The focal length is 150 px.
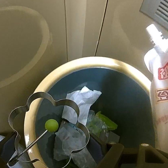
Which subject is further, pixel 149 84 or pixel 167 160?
pixel 149 84

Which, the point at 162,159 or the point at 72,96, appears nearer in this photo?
the point at 162,159

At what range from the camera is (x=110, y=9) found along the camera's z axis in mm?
270

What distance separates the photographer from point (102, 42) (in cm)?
36.4

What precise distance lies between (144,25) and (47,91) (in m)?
0.223

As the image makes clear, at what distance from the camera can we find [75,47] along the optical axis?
0.386 meters

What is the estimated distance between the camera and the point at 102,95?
0.427 m

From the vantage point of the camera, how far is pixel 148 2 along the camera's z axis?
206mm

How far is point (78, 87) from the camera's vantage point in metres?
0.388

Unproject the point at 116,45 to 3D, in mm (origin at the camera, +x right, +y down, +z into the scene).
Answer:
(79, -91, 341)

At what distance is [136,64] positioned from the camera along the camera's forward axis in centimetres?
34.6

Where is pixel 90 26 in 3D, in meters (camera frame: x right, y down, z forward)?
(0.020, -0.137, 0.344)

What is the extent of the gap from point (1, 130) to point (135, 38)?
0.354 meters

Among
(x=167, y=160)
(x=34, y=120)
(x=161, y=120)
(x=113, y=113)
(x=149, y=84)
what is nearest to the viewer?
(x=167, y=160)

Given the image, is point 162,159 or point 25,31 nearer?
point 162,159

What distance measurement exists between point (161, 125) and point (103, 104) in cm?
30.5

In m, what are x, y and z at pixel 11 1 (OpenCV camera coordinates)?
(-0.076, -0.097, 0.137)

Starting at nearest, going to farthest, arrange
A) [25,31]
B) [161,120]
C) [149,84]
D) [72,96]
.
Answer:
[161,120] < [25,31] < [149,84] < [72,96]

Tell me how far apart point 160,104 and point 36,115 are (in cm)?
20.6

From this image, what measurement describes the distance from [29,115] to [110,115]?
293 mm

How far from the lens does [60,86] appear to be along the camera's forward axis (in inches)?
12.74

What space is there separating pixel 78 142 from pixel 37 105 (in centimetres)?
22.0

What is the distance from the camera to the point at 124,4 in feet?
0.786
